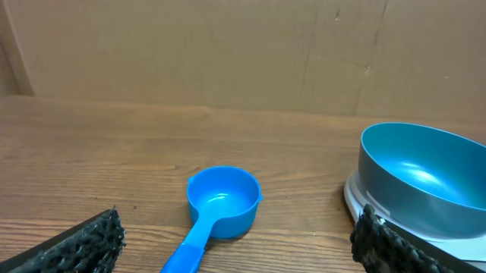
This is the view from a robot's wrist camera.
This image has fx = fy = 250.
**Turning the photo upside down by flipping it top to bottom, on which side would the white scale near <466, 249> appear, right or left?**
Right

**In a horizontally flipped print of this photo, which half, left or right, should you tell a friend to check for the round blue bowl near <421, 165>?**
Left

